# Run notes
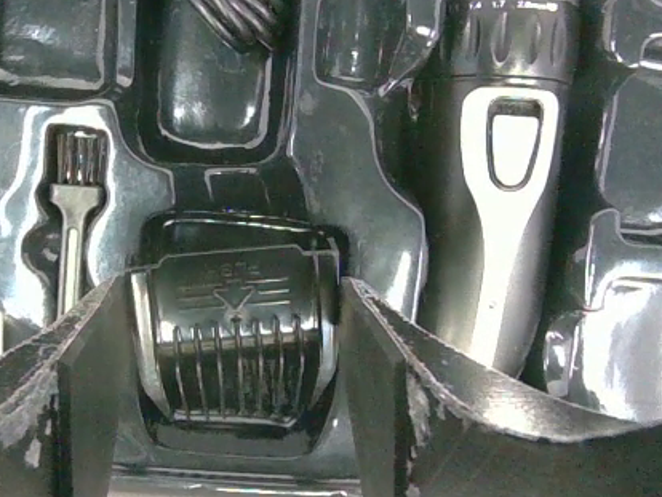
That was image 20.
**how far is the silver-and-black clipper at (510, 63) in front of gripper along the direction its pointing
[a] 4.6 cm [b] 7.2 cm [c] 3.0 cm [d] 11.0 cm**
a

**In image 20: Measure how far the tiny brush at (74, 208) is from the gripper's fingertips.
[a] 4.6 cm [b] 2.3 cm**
a

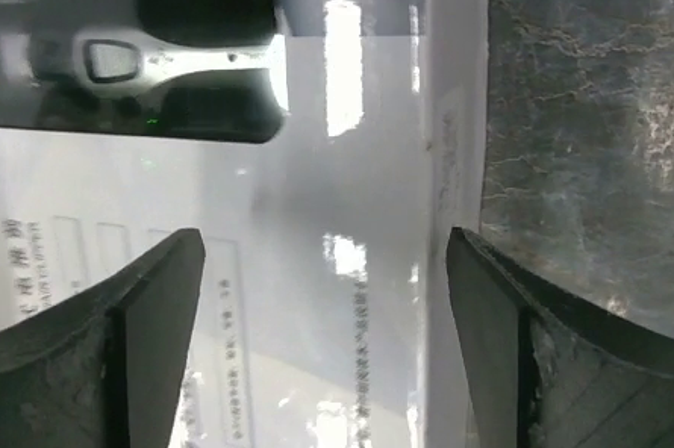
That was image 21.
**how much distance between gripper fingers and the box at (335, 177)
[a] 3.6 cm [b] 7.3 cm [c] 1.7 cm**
c

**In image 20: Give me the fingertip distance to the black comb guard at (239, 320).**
0.6 cm

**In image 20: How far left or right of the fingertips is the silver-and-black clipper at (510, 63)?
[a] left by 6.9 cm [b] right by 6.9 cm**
b

